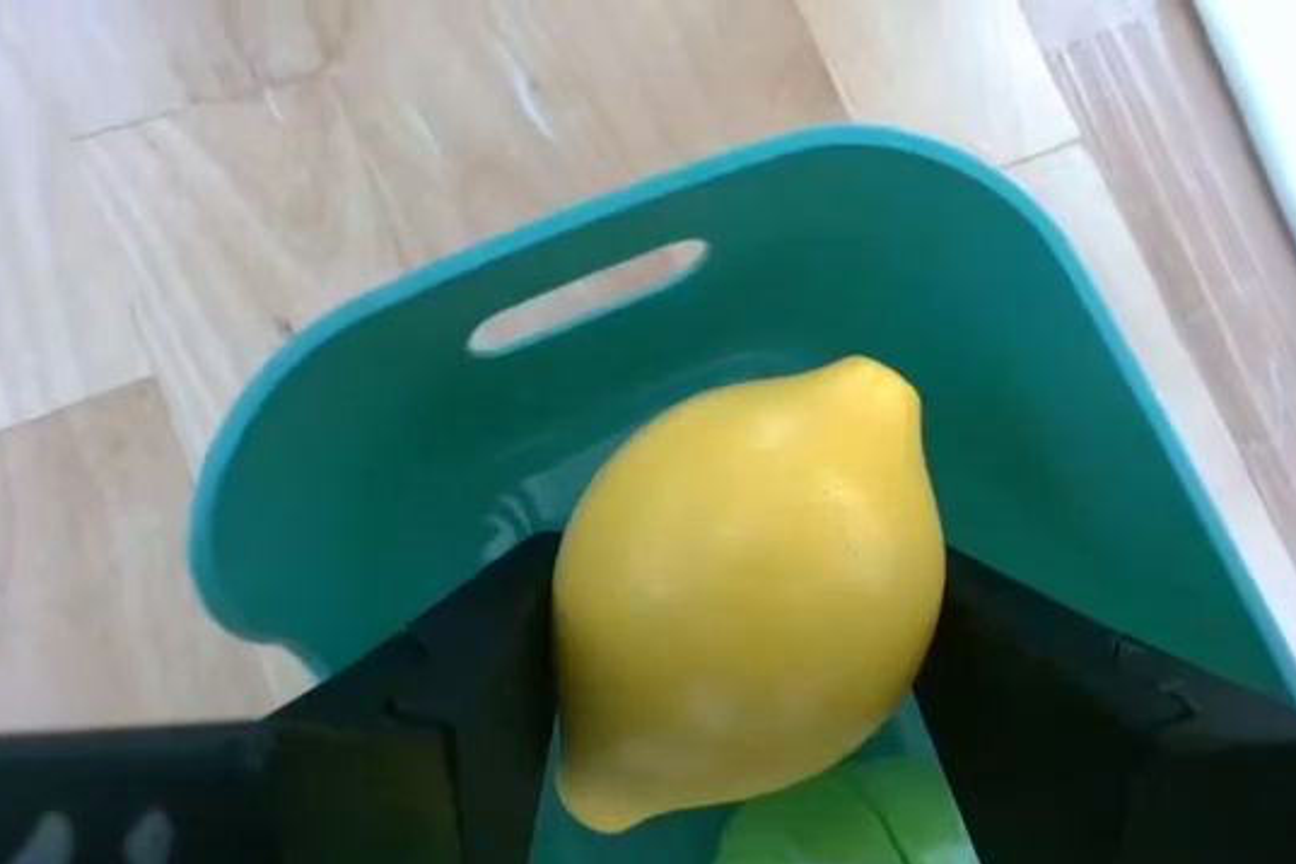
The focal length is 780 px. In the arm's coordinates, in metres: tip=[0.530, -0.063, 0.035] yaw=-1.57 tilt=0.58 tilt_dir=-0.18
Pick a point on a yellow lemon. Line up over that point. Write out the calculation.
Yellow lemon: at (751, 563)
Spot straight below the gripper: (747, 579)
Offset right in the image ≈ -0.006 m
Offset up in the image ≈ 0.000 m
Image right, in the arm's axes = (cos(yaw), sin(yaw)) = (cos(-1.57), sin(-1.57)) = (0.001, -1.000)
Image up, in the arm's axes = (-sin(yaw), cos(yaw)) = (1.000, 0.001)
Move = offset right * image right + offset up * image up = -0.006 * (0.001, -1.000) + 0.000 * (1.000, 0.001) = (0.000, 0.006) m
New position = tip + move = (0.530, -0.063) + (0.000, 0.006) = (0.530, -0.057) m
Length of the move = sqrt(0.000^2 + 0.006^2) = 0.006 m
Already lined up (within 0.02 m)? 0.006 < 0.02, so yes
